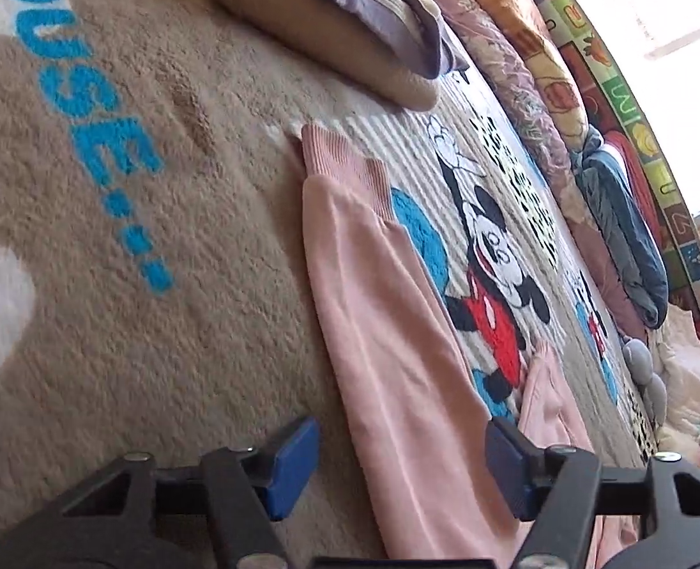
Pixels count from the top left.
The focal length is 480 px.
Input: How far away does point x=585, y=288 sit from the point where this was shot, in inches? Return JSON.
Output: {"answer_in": 35.6}
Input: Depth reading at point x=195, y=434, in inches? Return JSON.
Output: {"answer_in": 4.7}
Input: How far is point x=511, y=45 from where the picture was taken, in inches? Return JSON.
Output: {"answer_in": 45.3}
